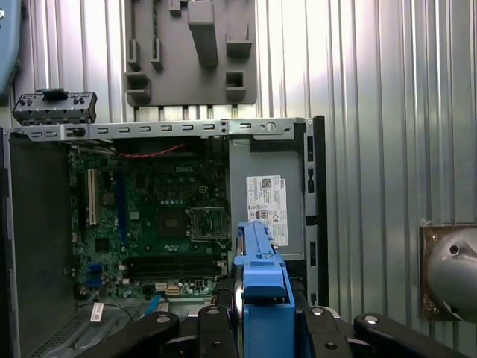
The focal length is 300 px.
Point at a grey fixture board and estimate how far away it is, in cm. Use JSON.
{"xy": [211, 52], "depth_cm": 42.0}
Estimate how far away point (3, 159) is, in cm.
30.4
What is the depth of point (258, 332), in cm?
11.9
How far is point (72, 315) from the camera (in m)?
0.448
